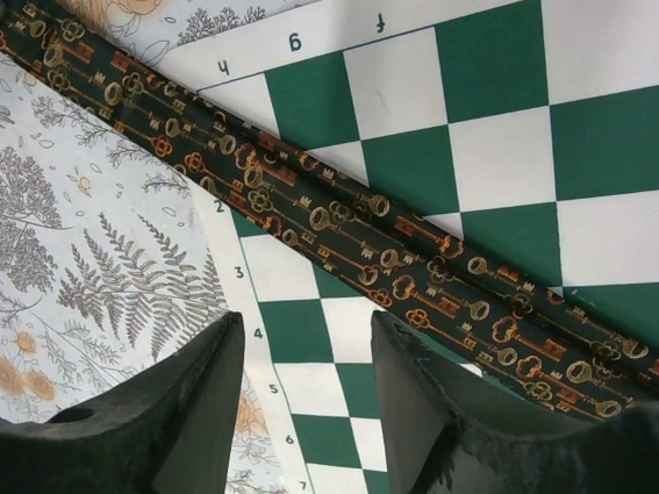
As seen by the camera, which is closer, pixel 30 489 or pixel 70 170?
pixel 30 489

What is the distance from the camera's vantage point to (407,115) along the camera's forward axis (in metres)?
0.208

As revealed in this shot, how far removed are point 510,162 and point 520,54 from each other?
4.0 centimetres

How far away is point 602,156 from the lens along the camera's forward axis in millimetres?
189

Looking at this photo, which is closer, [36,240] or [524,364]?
[524,364]

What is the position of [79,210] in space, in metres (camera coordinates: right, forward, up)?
(-0.150, 0.295, 0.022)

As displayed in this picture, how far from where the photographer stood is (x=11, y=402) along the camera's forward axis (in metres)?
0.406

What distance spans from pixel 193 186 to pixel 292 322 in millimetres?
88

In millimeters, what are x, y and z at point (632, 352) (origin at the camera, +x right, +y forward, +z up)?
(122, 205, -43)

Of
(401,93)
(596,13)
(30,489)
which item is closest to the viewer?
(30,489)

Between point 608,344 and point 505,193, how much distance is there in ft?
0.246

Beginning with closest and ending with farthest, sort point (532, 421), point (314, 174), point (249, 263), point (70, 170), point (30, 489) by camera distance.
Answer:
point (30, 489) < point (532, 421) < point (314, 174) < point (249, 263) < point (70, 170)

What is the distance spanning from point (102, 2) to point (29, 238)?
16.4cm

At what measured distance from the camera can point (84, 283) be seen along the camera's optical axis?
31.6 cm

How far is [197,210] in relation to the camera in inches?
10.35

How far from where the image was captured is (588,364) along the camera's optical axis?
0.209 m

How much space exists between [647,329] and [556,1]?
0.430 ft

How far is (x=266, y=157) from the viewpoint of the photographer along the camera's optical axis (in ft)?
0.746

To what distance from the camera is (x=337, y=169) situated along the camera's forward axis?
22.6cm

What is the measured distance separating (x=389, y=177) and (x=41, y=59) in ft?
0.587

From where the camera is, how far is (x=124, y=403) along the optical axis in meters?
0.077

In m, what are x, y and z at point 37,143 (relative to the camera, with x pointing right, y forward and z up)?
(-0.170, 0.286, 0.060)

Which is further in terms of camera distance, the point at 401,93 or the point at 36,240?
the point at 36,240
